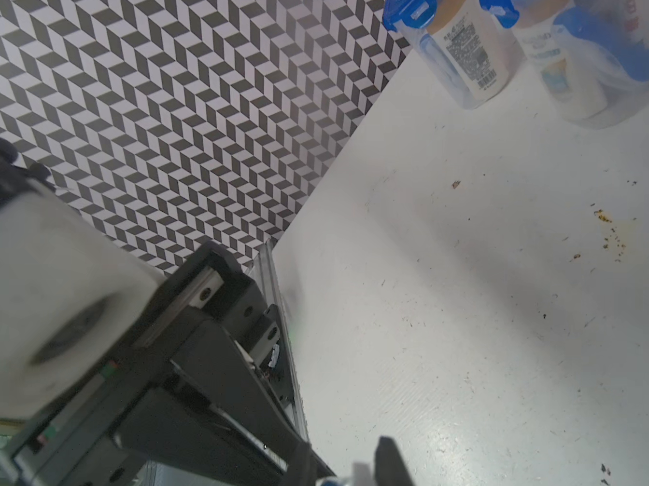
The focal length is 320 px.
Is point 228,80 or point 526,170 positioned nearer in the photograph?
point 526,170

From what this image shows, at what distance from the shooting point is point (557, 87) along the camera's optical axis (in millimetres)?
260

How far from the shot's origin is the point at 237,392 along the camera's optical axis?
0.121m

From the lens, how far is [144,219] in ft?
2.077

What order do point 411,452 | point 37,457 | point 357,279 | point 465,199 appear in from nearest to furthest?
point 37,457
point 411,452
point 465,199
point 357,279

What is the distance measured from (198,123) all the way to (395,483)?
0.617 m

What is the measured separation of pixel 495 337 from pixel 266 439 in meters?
0.218

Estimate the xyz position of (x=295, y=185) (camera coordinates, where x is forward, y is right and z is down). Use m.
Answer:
(0.689, -0.057, -0.108)

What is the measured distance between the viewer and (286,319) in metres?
0.523

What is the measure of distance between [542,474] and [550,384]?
5.5cm

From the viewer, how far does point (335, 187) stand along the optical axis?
59.0 centimetres

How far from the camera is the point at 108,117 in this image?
0.542 meters

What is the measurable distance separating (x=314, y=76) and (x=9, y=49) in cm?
43.5

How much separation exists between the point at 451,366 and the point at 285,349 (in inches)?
10.72

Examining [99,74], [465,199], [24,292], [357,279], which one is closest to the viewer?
[24,292]

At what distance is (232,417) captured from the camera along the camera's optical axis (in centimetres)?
11.8

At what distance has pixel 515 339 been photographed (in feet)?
0.819

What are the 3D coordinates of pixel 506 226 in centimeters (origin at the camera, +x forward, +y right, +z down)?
(30.0, 16.8, -1.3)

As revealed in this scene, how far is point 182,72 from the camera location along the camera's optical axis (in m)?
0.543

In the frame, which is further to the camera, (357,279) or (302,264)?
(302,264)

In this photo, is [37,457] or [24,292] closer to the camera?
[24,292]

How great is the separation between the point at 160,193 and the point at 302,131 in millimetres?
290

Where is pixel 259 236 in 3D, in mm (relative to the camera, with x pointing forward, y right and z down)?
(721, -141, -9)
